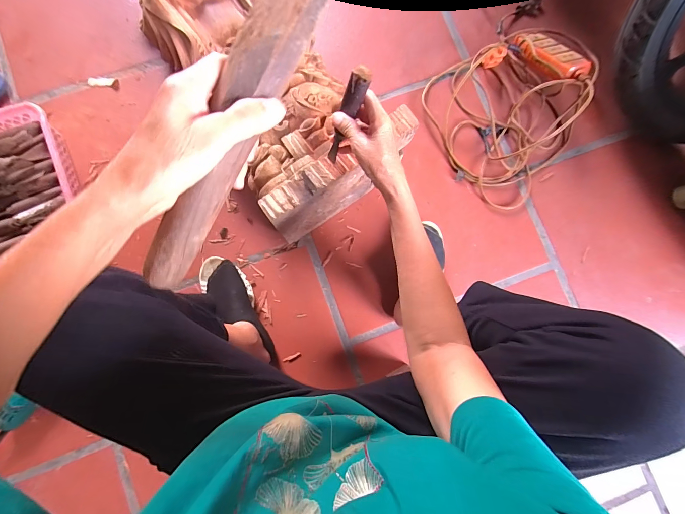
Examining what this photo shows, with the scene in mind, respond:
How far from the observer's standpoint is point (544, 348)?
0.958ft

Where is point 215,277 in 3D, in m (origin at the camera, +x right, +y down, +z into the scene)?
(-0.268, 0.044, 0.649)

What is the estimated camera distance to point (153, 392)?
358 mm

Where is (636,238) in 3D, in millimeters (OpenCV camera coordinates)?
(658, -42, 689)

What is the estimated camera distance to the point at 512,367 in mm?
311

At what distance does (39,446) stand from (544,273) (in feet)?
3.757

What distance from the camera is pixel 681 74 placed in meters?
0.726

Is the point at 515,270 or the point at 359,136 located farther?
the point at 515,270

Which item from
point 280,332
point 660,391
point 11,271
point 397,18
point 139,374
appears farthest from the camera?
point 397,18

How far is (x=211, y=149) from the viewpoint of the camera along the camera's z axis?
8.41 inches

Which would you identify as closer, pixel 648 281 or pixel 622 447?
pixel 622 447

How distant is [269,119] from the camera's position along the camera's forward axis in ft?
0.743

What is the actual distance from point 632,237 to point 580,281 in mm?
145

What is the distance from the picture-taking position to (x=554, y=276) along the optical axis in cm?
69.9

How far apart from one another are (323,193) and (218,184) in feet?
0.922

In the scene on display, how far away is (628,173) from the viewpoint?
71.9 cm

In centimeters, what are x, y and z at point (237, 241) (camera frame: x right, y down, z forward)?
(-23.4, -3.5, 68.6)

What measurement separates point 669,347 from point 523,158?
1.801 ft

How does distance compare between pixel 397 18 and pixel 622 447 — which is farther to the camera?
pixel 397 18

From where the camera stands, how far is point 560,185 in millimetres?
716

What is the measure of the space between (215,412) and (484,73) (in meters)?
0.871

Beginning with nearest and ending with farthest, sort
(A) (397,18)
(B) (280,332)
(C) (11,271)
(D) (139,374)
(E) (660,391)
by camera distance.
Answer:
1. (C) (11,271)
2. (E) (660,391)
3. (D) (139,374)
4. (B) (280,332)
5. (A) (397,18)

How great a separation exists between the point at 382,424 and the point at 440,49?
2.666ft
